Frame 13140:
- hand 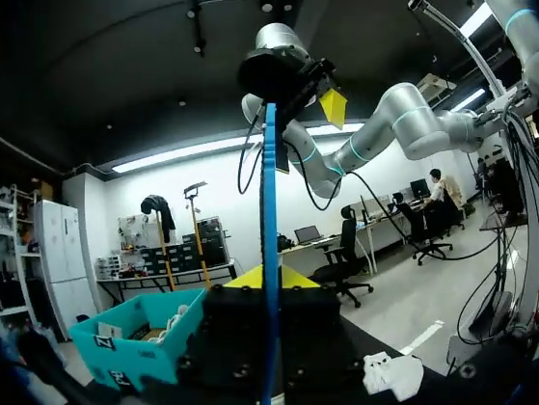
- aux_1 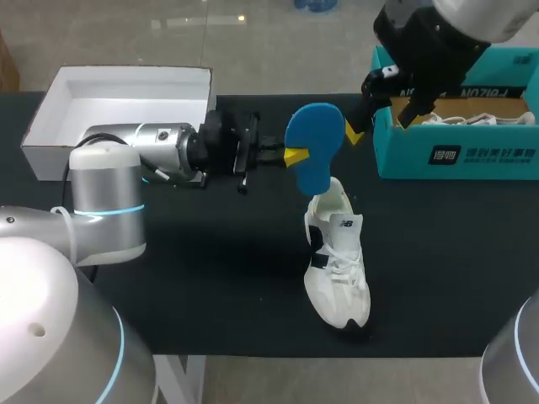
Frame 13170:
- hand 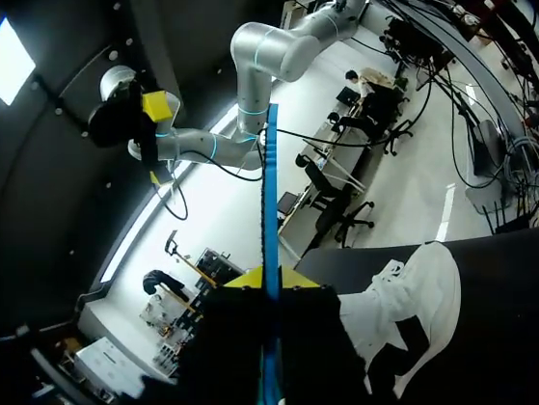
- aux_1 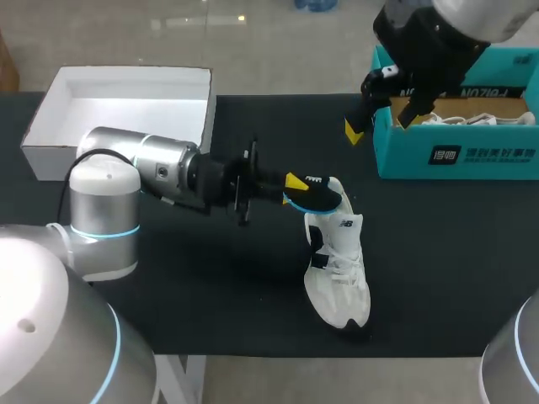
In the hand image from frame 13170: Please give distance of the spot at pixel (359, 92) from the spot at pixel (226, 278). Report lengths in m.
Approximately 4.29 metres.
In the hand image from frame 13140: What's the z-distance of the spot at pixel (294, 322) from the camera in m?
Approximately 0.07 metres.
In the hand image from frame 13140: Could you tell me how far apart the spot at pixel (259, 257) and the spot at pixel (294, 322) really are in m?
Approximately 3.12 metres.
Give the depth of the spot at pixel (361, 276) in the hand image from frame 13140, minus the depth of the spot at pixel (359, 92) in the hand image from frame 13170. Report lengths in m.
-0.91 metres.
